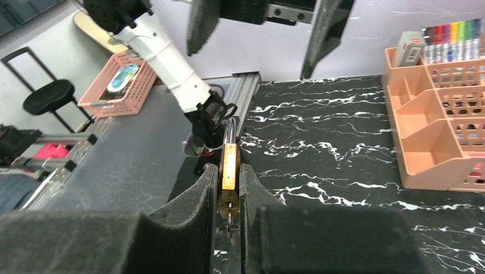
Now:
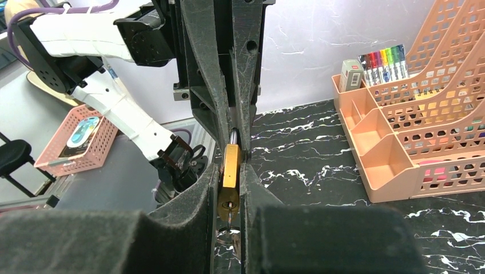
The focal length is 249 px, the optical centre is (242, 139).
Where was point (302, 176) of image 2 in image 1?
[334, 150]
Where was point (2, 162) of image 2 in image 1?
[49, 98]
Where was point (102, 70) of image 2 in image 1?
[151, 12]
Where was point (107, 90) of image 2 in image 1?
[154, 34]
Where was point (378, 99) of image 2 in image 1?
[435, 80]
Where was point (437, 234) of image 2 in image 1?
[472, 230]
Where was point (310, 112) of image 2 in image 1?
[353, 86]
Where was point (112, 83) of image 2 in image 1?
[159, 28]
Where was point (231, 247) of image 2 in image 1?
hidden
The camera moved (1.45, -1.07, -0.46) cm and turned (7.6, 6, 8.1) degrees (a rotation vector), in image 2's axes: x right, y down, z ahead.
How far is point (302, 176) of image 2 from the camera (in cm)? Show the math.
Match in image 1: (334, 150)
Lens distortion: small
With the camera's turn undone = (334, 150) rotated by (-7.6, -6, -8.1) degrees = (309, 171)
Parallax in x = 309 − 302 = 7 px, too small to triangulate
Depth by eye ≈ 54.8 cm
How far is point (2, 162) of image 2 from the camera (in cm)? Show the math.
Match in image 1: (49, 98)
Lens distortion: small
With the camera's turn undone = (49, 98) rotated by (-7.6, -6, -8.1) degrees = (3, 161)
Parallax in x = 3 − 2 = 1 px, too small to triangulate
Depth by eye ≈ 145.4 cm
